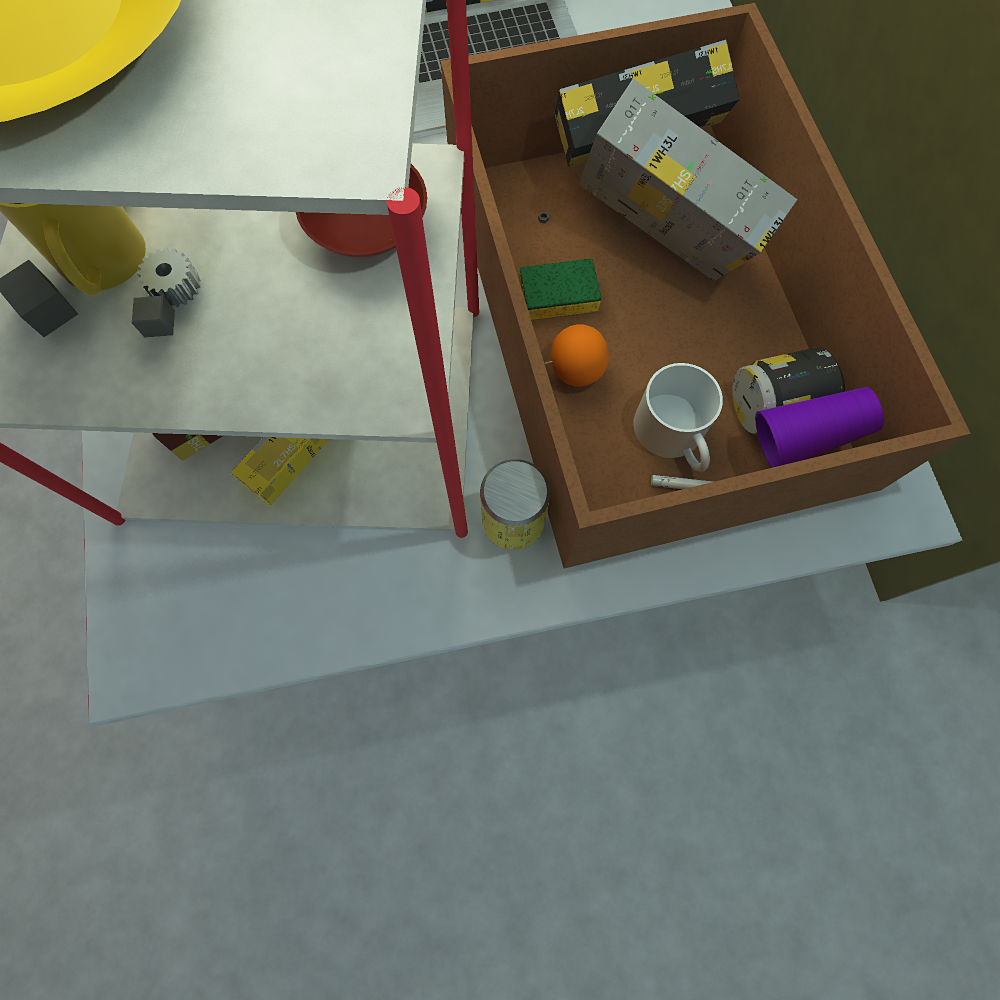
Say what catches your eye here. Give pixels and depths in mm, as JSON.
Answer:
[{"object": "box", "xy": [670, 79], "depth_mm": 836}, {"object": "block", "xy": [36, 298], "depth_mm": 575}]

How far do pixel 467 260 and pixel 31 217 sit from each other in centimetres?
43.3

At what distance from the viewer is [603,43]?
0.86 m

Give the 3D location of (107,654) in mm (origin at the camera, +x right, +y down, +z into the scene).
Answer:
(-440, 173, 789)

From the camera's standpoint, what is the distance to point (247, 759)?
53.06 inches

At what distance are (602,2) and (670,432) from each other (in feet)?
2.53

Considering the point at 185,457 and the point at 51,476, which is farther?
the point at 185,457

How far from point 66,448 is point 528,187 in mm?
1185

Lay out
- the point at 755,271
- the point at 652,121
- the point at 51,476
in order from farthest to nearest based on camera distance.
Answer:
the point at 755,271 → the point at 652,121 → the point at 51,476

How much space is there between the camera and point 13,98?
0.32 meters

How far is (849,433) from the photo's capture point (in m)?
0.75

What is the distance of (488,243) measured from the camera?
0.81m

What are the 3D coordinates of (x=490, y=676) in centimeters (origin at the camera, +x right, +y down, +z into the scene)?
(-1.9, 35.0, 139.8)

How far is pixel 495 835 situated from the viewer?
51.48 inches

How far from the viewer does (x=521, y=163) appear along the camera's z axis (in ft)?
3.29

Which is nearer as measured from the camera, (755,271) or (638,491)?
(638,491)

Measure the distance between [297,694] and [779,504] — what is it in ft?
3.30

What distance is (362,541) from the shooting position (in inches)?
32.71
